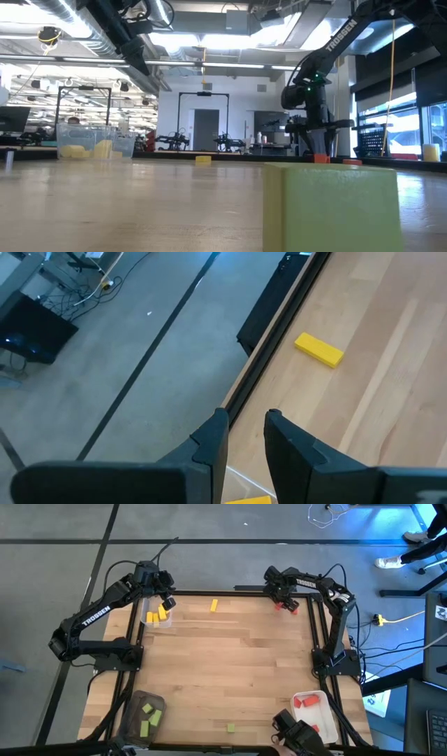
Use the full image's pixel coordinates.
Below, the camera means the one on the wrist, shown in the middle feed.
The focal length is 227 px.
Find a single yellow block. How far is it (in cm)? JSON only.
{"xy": [318, 350], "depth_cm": 34.7}
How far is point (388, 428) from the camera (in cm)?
28.3
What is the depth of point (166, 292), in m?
1.923
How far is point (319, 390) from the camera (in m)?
0.334
